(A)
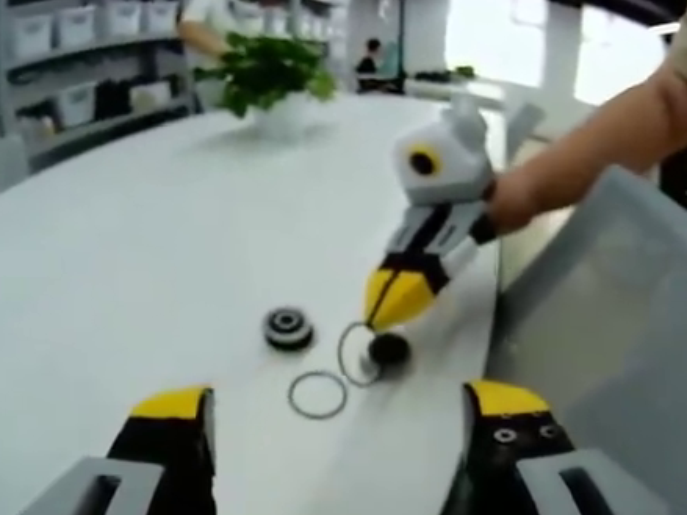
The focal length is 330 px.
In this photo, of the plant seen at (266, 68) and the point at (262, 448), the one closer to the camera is the point at (262, 448).
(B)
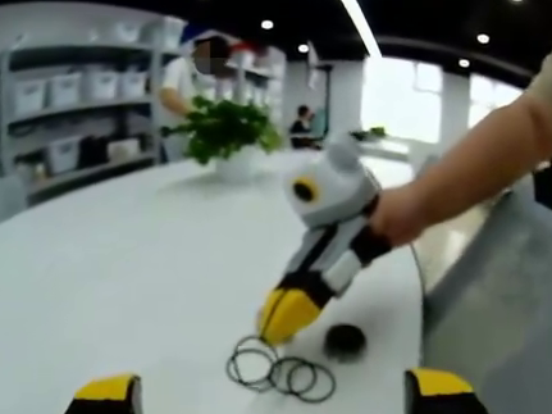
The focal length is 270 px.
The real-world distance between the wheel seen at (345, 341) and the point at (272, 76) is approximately 444.6 cm.
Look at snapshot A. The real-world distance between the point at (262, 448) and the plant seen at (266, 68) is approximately 78.5 cm.
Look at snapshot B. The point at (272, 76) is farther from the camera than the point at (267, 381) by 385.5 cm.
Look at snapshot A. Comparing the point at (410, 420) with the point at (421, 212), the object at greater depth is the point at (421, 212).
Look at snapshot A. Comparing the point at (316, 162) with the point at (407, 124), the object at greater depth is the point at (407, 124).
